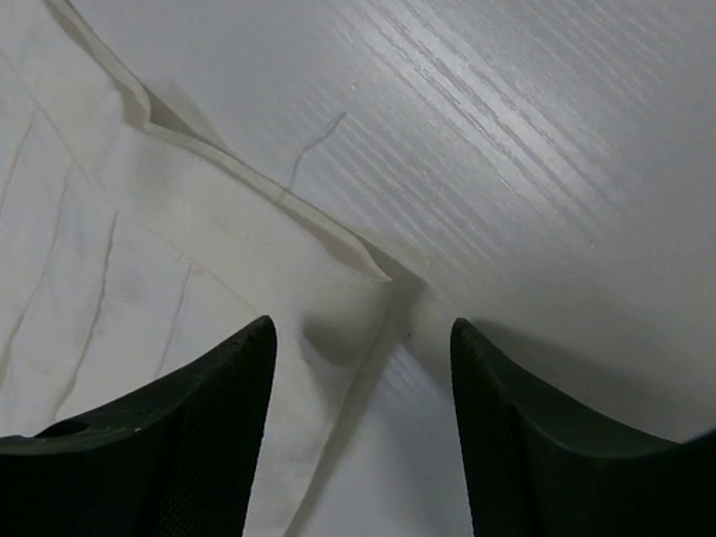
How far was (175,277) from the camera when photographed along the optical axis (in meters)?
0.197

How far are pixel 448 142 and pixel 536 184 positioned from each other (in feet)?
0.083

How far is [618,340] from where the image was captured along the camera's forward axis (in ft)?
0.413

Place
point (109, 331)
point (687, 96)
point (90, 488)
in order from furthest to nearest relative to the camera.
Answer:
1. point (109, 331)
2. point (687, 96)
3. point (90, 488)

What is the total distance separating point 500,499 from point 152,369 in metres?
0.161

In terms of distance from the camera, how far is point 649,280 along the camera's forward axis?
121 mm

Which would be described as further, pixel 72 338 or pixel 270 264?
pixel 72 338

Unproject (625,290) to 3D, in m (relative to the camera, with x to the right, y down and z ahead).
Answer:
(0.061, 0.005, 0.123)

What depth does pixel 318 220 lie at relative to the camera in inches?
6.46

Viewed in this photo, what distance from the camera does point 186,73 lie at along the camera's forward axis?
0.602 feet

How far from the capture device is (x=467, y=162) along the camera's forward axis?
139 mm

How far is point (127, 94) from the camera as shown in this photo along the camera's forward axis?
198mm

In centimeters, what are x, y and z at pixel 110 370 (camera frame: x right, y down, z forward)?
(-9.7, 4.0, 22.2)

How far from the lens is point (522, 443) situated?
71 mm

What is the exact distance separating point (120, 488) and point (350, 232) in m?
0.105

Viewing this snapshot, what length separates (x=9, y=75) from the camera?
0.763ft

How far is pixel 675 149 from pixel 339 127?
0.086 metres

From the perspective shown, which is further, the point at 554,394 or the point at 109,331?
the point at 109,331

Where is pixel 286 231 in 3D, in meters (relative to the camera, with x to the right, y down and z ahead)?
(-0.022, -0.011, 0.170)

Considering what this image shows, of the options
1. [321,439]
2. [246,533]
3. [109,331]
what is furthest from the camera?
[109,331]

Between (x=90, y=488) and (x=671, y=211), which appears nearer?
(x=90, y=488)

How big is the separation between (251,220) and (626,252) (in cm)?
11.0
